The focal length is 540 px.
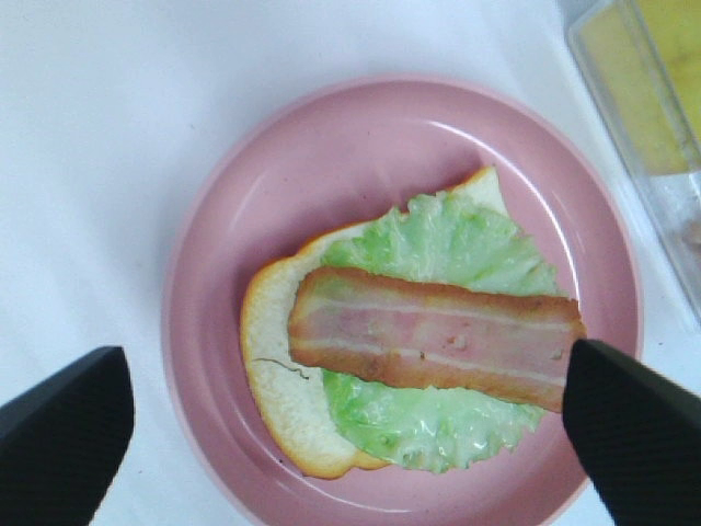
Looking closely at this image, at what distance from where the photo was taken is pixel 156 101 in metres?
0.237

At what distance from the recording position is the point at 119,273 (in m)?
0.238

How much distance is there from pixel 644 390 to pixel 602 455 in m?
0.021

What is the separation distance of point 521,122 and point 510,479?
0.544 ft

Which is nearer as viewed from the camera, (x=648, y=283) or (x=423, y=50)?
(x=423, y=50)

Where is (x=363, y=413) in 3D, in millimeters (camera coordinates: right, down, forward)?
(6, 74, 229)

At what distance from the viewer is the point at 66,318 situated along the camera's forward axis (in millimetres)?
235

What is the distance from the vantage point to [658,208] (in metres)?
0.275

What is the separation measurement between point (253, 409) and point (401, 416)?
6.4 cm

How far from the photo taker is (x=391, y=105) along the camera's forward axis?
0.783 ft

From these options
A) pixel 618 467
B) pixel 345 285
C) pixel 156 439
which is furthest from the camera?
pixel 156 439

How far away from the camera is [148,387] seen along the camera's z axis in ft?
0.792

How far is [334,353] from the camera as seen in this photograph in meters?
0.220

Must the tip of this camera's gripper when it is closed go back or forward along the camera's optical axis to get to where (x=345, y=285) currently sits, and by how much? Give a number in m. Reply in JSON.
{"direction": "forward", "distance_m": 0.101}

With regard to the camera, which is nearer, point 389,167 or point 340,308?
point 340,308

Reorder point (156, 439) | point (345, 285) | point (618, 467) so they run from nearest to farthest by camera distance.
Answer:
point (618, 467), point (345, 285), point (156, 439)

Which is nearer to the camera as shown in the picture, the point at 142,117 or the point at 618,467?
the point at 618,467

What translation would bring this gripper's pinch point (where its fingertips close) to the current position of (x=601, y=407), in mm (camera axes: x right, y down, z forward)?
(50, 1, -14)

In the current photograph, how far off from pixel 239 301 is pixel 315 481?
87 millimetres

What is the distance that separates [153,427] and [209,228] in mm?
94

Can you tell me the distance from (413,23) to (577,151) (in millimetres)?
96

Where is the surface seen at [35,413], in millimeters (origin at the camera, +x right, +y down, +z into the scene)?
(-50, 28, 88)

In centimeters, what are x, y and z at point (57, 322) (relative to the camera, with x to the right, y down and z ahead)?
(-12.5, 3.6, 23.4)

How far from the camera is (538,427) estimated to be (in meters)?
0.262

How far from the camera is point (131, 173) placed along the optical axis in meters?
0.237

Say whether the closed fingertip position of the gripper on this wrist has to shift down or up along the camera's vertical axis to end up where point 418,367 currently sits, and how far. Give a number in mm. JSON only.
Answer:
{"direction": "down", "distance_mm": 22}

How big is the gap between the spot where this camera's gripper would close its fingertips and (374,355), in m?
0.104
